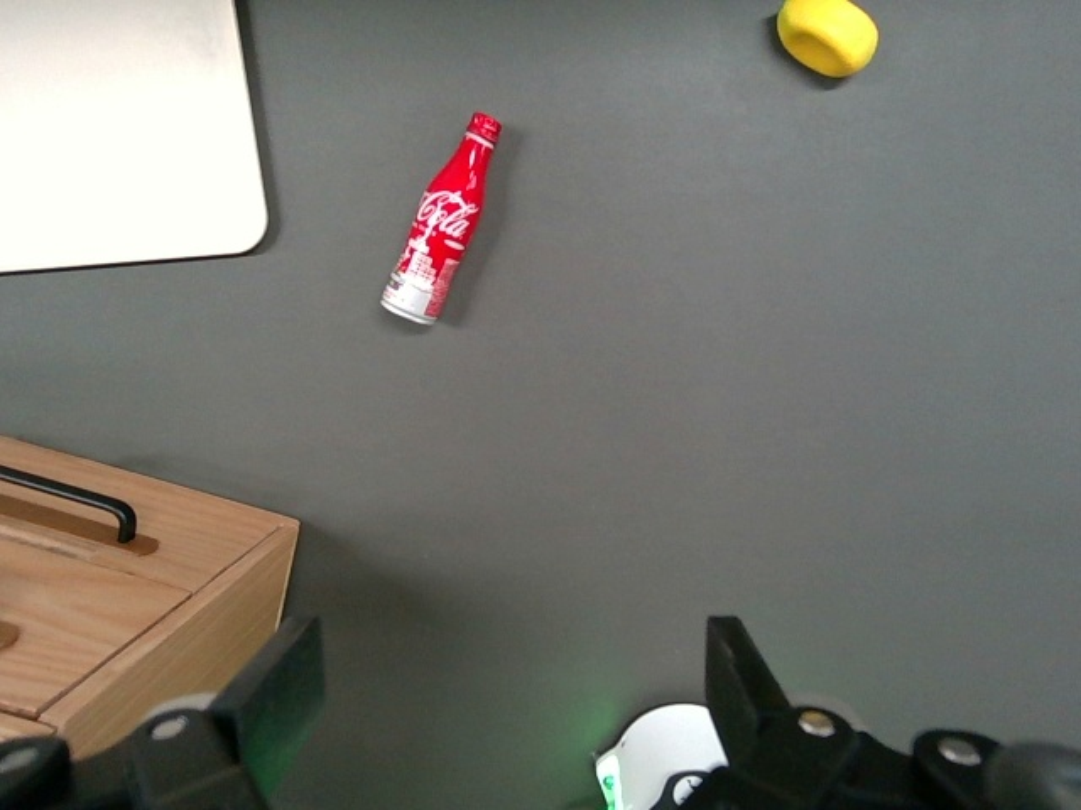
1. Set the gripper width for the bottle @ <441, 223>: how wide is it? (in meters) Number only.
0.050
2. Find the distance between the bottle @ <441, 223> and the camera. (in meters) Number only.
0.556
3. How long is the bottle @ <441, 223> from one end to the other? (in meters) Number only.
0.188
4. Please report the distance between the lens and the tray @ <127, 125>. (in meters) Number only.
0.597
